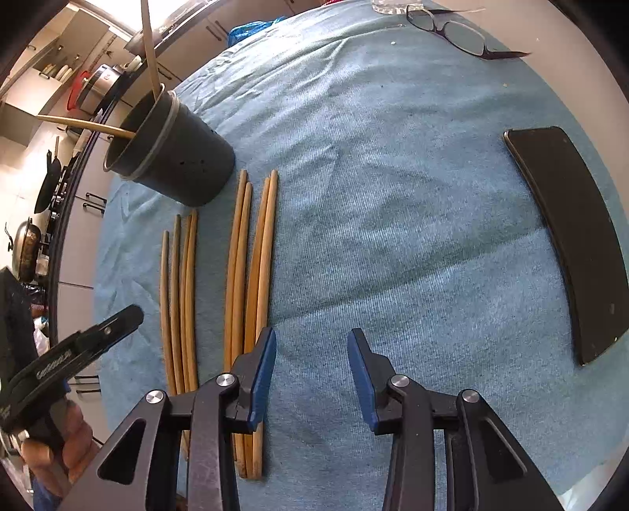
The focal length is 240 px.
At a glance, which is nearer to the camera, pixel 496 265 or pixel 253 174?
pixel 496 265

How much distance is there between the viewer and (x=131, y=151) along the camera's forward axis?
0.12 m

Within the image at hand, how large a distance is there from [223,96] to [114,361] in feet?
1.30

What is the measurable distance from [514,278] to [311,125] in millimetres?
184

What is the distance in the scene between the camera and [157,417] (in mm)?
53

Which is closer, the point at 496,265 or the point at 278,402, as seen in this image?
the point at 496,265

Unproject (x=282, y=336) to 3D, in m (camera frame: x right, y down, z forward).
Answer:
(-0.018, 0.041, 0.151)

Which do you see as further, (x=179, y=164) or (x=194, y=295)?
(x=194, y=295)

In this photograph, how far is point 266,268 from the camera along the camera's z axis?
16.0 centimetres

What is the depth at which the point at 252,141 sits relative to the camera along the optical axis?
0.20 meters

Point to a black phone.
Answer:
[570, 235]

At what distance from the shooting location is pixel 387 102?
0.15 meters

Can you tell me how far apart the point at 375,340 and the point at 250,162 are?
0.565 feet

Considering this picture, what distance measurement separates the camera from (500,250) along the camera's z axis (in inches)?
4.19

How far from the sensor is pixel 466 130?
0.401ft

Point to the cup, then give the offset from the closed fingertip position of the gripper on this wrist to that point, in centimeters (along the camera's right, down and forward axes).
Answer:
(184,157), offset (-9.7, -12.4, 2.3)

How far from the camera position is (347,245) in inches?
5.70

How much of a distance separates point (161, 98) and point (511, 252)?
0.24 meters

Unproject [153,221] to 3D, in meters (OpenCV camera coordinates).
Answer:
(-0.188, -0.061, 0.242)
